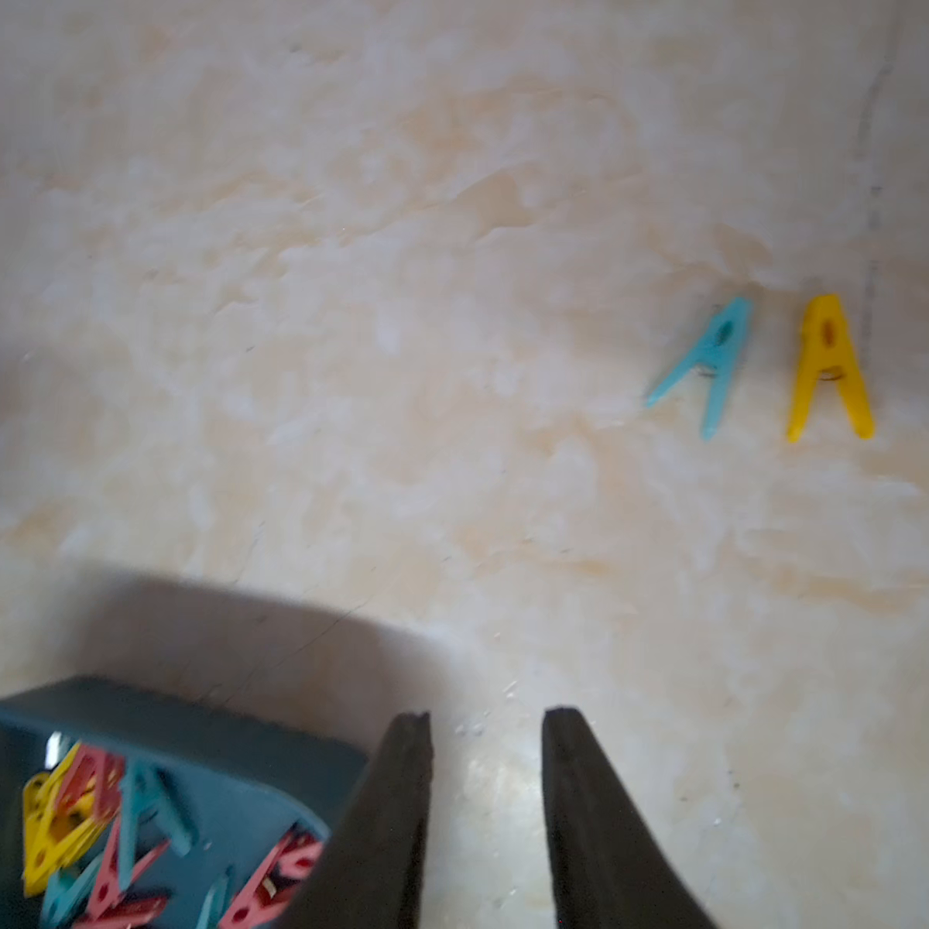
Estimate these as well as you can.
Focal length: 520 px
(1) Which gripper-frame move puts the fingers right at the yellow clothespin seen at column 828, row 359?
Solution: 13.8 cm right; 2.8 cm up; 14.0 cm forward
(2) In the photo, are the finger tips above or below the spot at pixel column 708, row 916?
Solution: above
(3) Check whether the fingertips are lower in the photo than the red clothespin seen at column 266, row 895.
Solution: no
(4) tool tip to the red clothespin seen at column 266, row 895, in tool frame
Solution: 10.6 cm left; 20.9 cm down; 7.8 cm forward
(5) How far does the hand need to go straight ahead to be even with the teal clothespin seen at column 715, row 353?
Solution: 15.1 cm
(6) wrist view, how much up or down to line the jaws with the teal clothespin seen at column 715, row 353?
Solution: 2.8 cm up
